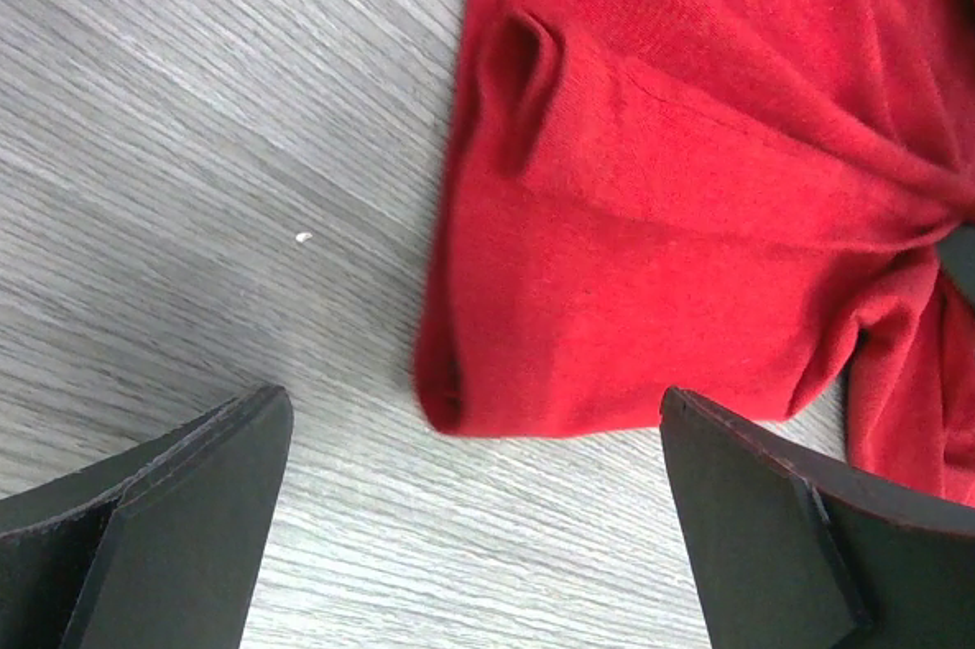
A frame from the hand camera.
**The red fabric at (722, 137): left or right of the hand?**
right

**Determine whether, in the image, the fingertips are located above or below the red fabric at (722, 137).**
below

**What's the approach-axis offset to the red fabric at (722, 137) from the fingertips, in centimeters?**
10.1 centimeters

